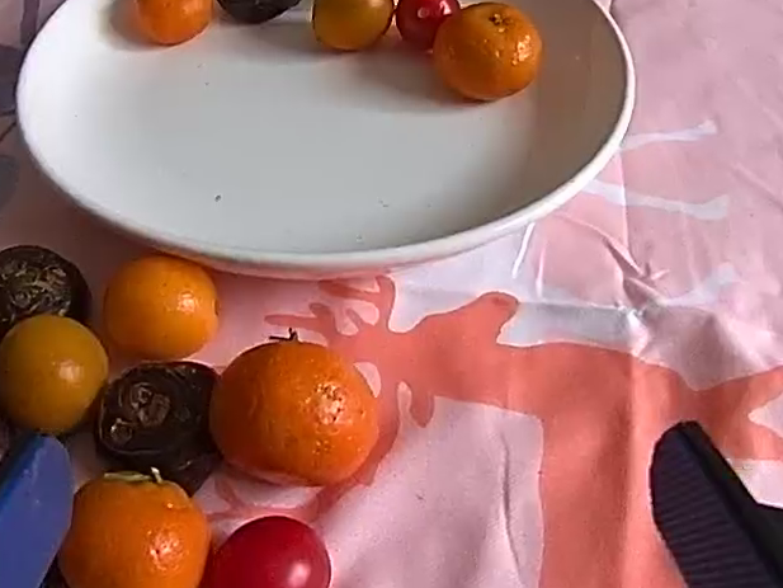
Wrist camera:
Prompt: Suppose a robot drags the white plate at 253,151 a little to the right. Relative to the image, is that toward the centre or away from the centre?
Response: toward the centre

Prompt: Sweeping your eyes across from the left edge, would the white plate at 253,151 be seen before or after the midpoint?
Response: before

